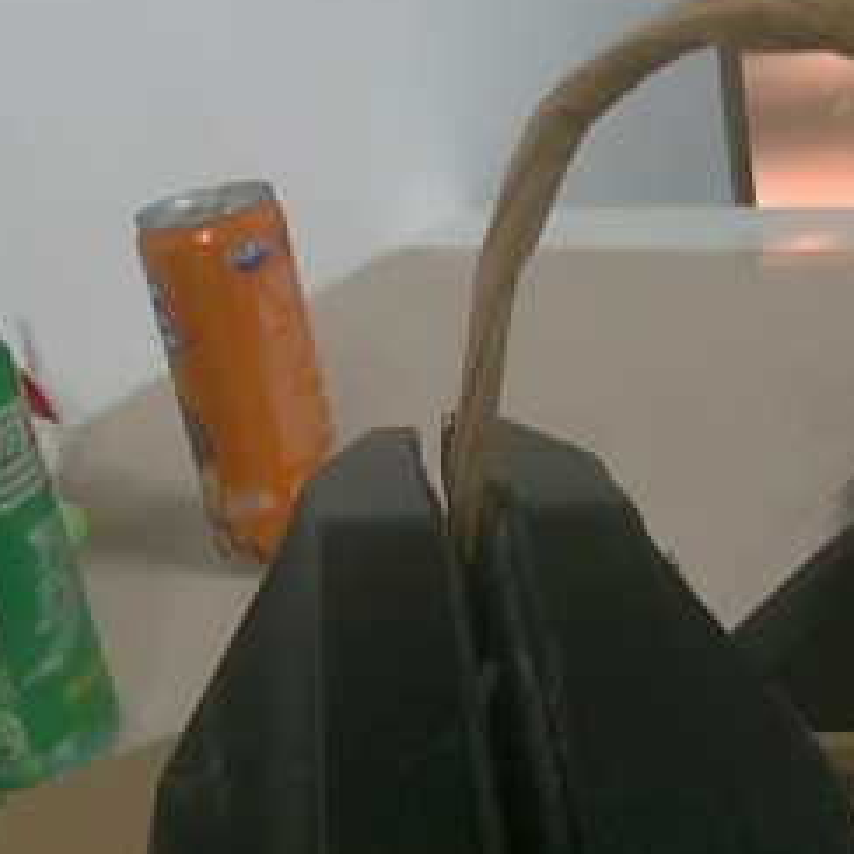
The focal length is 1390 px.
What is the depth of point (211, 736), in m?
0.07
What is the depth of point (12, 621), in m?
0.41
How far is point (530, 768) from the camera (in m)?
0.06
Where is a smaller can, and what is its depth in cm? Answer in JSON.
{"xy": [218, 246], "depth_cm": 50.1}
